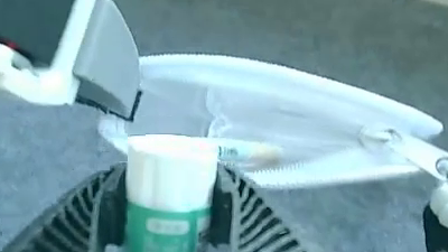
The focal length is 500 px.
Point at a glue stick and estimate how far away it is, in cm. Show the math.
Position in the image: (170, 167)
Edge pixels: (125, 240), (206, 246)
Apparent size = √((206 − 125)² + (246 − 240)²) = 81 px
True size ≈ 1.8 cm
Distance = focal length × true size / apparent size = 500 × 1.8 / 81 = 11.1 cm
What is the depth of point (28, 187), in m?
0.401
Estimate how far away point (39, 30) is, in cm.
12.3
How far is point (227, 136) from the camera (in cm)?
18.6
